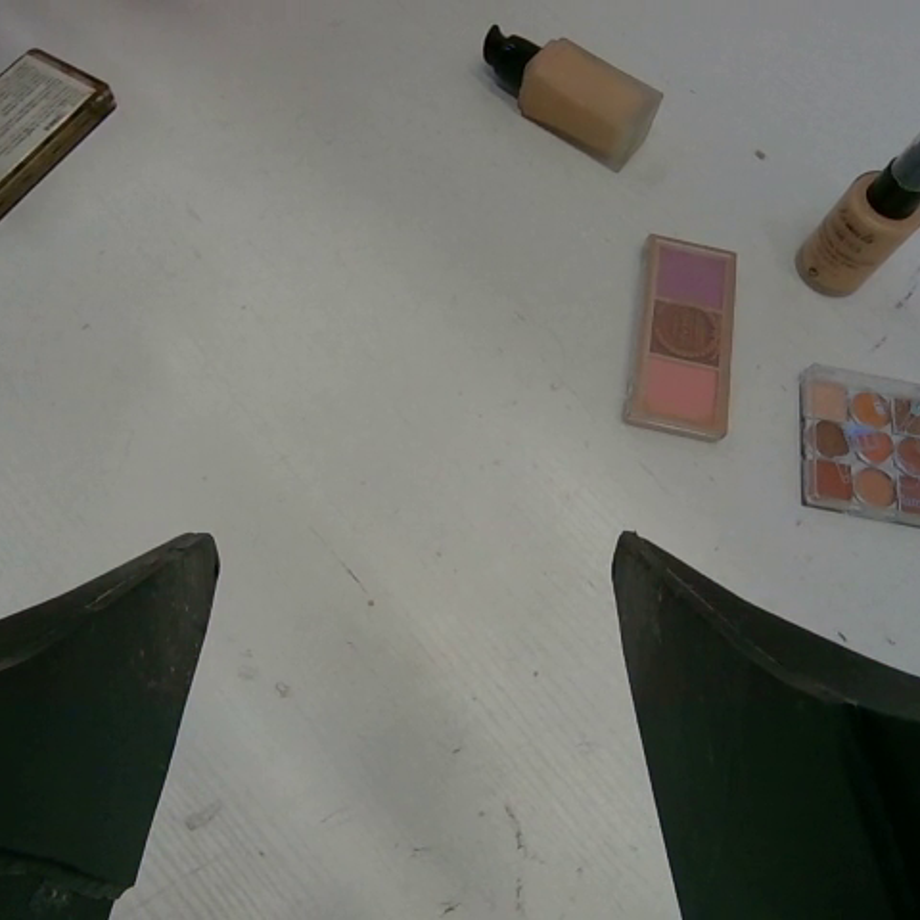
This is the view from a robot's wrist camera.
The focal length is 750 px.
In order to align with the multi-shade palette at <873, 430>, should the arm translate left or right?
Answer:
right
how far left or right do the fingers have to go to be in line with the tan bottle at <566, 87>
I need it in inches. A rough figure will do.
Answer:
3 right
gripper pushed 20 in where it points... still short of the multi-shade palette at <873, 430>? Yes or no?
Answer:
No
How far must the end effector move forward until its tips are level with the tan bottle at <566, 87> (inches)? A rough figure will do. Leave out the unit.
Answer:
13
